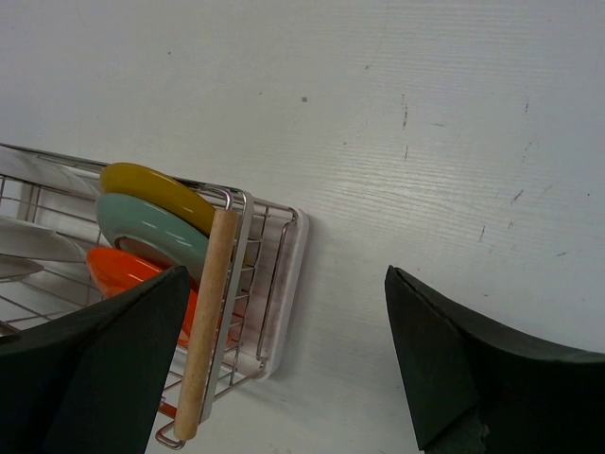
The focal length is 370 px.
My fingers vs the yellow plate at (135,180): how far apart, left to right in metres? Just the number. Use signs: + is right. -> -0.123
What is the lateral distance, with direction, from the gripper tips to the racked white plate at (15,269) in metres? Just the number. Count right as positive. -> -0.270
Can you tell me the distance from the gripper's fingers to the wooden handle at (225,219) in metres? Just the number. -> 0.088
Give me the depth of the yellow plate at (135,180). Give it in metres. Just the number. -> 0.283
If the end effector travels 0.3 meters straight along where it's pointed, does it stop short of the racked white plate at (15,269)? -> no
